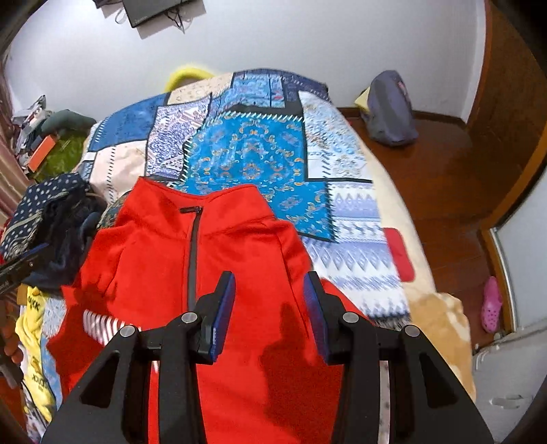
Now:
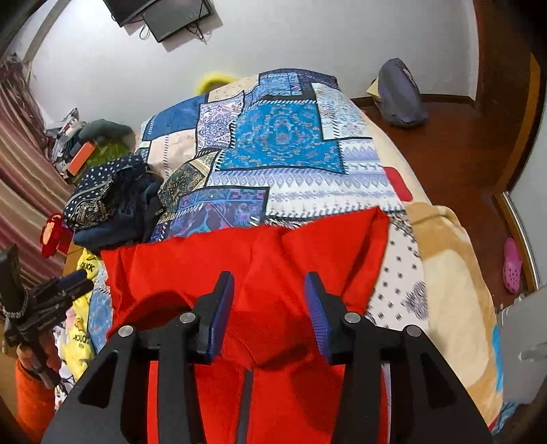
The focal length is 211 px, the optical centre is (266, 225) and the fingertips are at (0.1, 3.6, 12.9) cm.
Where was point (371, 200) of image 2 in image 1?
[368, 296]
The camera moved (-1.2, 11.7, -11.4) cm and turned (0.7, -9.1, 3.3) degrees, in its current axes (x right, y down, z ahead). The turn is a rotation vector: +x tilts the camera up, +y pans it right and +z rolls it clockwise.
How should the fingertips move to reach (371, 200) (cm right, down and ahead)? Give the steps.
Match in image 1: (368, 296)
Lens distortion: too large to triangulate
Depth ≈ 30.7 cm
Right of the camera ≈ 16.8 cm
Down from the camera ≈ -4.0 cm
From the fingertips = (right, down, depth) - fingertips = (16.8, -4.0, 30.7) - (0.1, 3.6, 12.9) = (16.7, -7.6, 17.8) cm
Between the fingers? no
